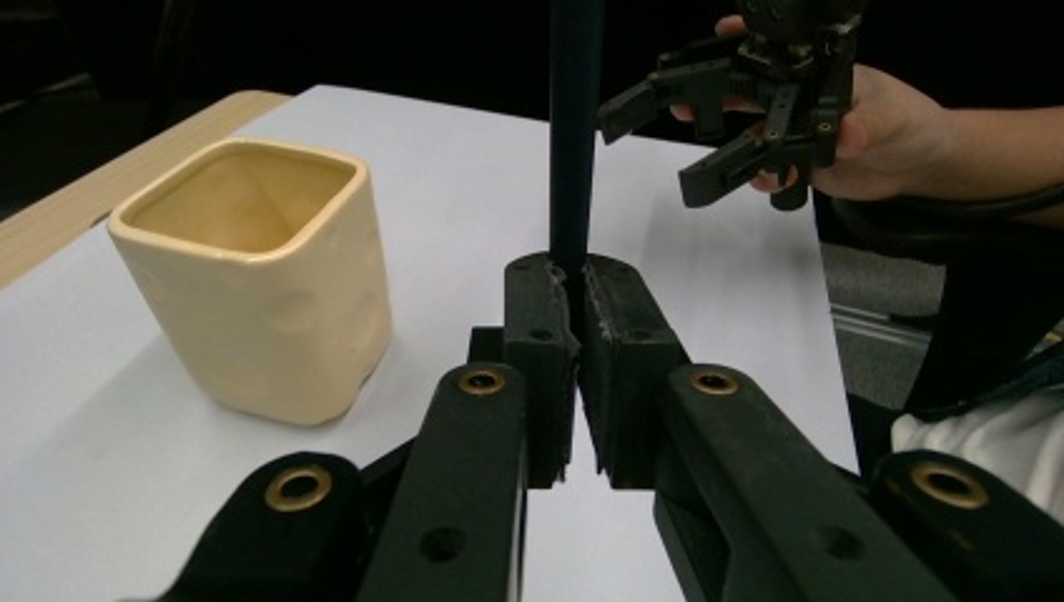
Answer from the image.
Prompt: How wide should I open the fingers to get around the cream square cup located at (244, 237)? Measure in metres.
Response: Best guess: 0.104 metres.

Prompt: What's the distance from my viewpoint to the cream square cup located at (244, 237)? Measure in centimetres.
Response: Depth: 27.5 centimetres.

